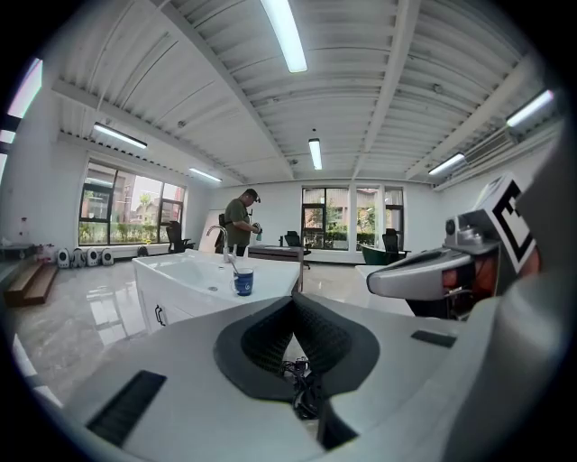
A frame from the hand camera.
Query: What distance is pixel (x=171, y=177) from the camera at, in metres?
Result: 3.30
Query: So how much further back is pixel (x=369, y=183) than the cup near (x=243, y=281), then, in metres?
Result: 3.24
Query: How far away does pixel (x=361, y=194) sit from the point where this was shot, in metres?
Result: 3.92
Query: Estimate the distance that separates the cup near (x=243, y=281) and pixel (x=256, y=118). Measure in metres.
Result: 2.20
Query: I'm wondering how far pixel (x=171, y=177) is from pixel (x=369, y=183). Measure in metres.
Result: 6.11
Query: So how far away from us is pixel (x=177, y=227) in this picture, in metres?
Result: 2.46
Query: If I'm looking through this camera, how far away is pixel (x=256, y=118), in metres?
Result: 1.64
